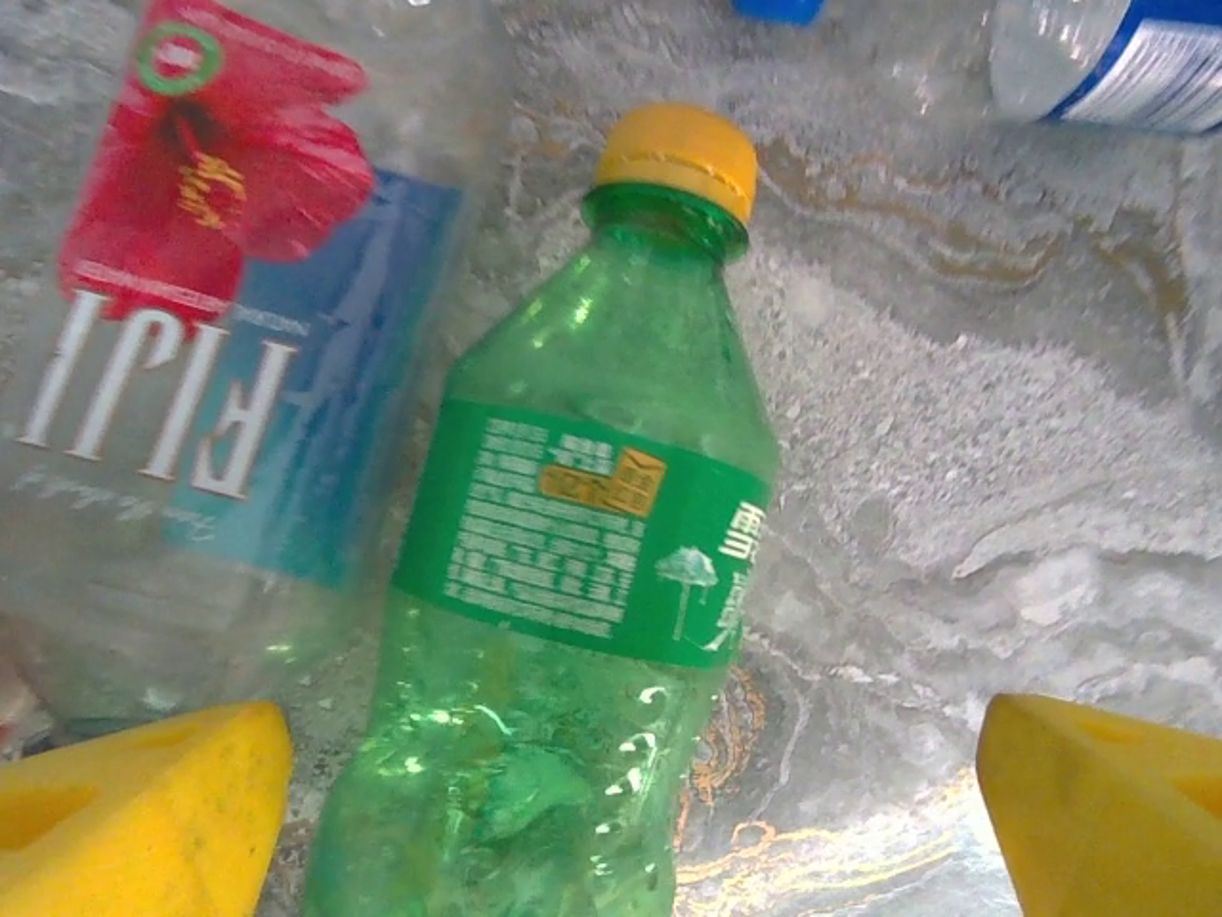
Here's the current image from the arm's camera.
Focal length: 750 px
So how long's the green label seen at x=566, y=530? 5.3 centimetres
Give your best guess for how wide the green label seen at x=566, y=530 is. 3.0 centimetres
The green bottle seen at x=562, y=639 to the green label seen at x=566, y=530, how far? 1.5 centimetres
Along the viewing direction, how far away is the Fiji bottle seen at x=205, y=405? 10.7 centimetres
